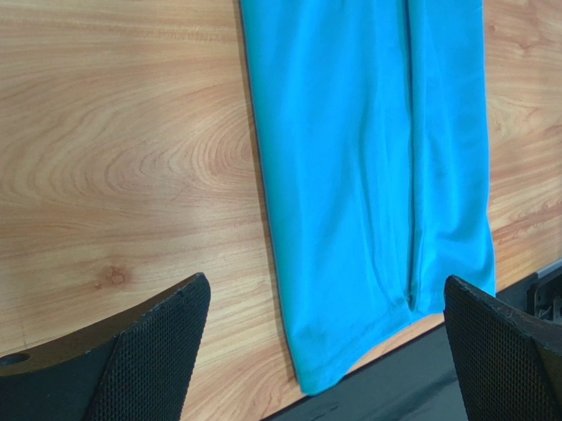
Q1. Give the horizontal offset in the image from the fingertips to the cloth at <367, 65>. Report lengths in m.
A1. right by 0.027

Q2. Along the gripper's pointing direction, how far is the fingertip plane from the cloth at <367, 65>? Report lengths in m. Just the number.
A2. 0.186

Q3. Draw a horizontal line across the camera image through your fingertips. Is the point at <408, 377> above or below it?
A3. below

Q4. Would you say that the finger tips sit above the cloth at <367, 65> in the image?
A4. no

